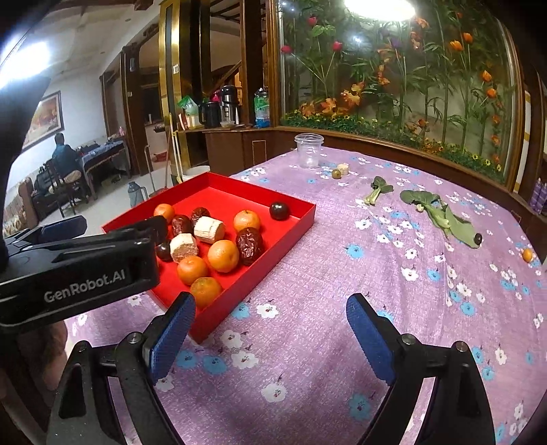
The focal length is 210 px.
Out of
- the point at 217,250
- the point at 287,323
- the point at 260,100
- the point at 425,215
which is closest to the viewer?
the point at 287,323

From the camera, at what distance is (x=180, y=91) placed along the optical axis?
1.560m

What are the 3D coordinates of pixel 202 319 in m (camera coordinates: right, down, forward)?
(-0.055, 0.067, 0.156)

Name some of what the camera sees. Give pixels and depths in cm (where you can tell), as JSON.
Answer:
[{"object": "mandarin", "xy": [528, 255]}, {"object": "green fruit", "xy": [336, 173], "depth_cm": 46.0}, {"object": "clear plastic cup", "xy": [308, 149]}, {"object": "dark plum", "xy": [478, 238]}, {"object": "purple flowered cloth", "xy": [307, 359], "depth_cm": 15.1}, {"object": "red tray", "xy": [293, 223]}]

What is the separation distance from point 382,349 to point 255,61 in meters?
1.889

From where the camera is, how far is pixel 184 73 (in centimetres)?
149.2

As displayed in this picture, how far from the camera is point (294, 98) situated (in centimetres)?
129.7

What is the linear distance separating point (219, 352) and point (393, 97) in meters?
1.479

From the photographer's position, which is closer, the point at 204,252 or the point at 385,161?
the point at 204,252

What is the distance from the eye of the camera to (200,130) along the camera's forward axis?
1.566 m

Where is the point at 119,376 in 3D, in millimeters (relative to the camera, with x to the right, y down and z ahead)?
(-50, 46, 44)

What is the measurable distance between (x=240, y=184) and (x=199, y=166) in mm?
1848

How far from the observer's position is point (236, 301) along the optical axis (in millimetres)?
193

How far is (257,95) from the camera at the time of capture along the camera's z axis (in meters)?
1.296

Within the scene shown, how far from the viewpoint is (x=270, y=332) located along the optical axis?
0.174m

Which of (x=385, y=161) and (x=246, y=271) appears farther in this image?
(x=385, y=161)

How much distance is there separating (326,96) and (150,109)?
4.317 metres

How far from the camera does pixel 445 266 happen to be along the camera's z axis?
21.8 cm
